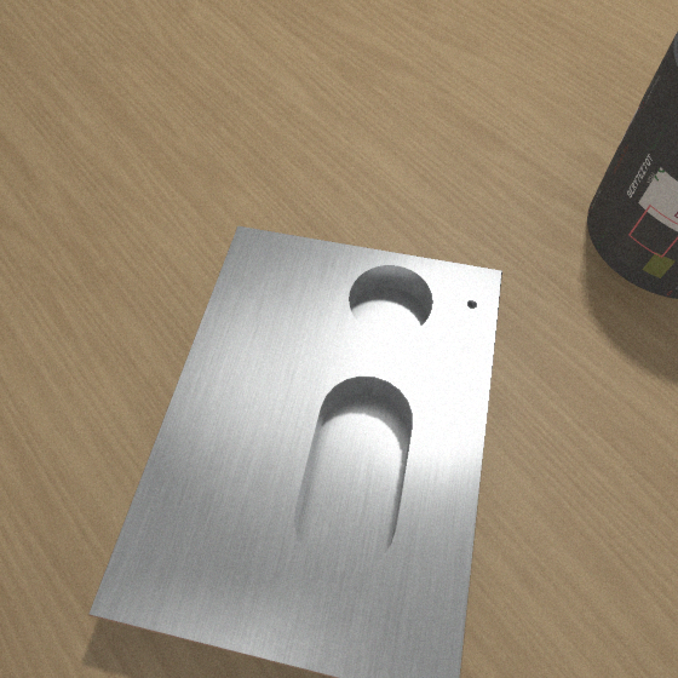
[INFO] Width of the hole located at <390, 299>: 1.6 inches
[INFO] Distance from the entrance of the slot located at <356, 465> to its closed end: 0.8 inches
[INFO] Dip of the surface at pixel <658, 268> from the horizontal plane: 88°
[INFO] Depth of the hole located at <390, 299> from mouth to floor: 0.8 inches
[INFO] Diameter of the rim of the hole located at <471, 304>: 0.2 inches
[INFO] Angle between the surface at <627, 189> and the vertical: 2°
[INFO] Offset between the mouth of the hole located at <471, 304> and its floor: 0.2 inches
